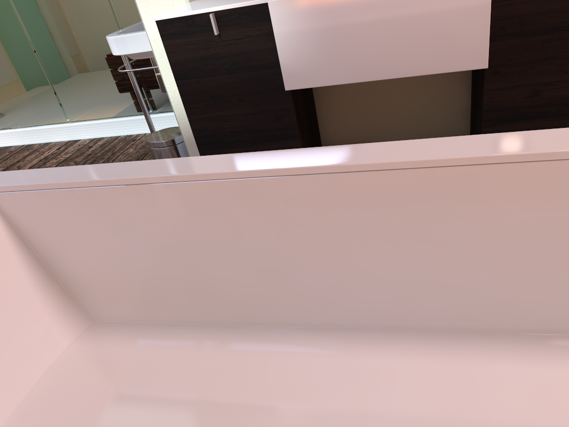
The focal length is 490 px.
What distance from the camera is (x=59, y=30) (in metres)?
3.24

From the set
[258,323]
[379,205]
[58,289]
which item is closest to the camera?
[379,205]

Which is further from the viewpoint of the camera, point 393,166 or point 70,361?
point 70,361

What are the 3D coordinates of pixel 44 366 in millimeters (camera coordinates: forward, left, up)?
(1100, 536, -297)

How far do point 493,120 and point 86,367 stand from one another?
4.63 ft

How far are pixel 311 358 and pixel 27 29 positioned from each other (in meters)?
3.31

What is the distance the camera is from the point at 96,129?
3600 millimetres

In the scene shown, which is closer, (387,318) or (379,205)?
(379,205)

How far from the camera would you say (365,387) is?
91 centimetres

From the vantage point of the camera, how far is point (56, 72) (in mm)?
3421

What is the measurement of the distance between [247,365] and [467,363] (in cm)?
43

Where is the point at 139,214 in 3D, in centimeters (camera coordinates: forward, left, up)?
(102, 30, 4)

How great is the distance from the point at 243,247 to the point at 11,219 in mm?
545

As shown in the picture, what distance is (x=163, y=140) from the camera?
2.40m

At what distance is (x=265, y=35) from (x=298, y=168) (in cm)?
91

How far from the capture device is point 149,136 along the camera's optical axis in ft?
8.18

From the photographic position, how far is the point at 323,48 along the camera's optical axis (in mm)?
1523

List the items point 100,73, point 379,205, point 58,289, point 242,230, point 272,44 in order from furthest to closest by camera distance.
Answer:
point 100,73 → point 272,44 → point 58,289 → point 242,230 → point 379,205

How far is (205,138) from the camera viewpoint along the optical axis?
1880 millimetres

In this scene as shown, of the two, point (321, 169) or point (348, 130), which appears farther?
point (348, 130)

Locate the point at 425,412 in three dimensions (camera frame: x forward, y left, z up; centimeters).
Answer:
(85, -24, -31)

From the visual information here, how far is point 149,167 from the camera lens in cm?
100

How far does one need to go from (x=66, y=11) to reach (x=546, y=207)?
10.7 feet
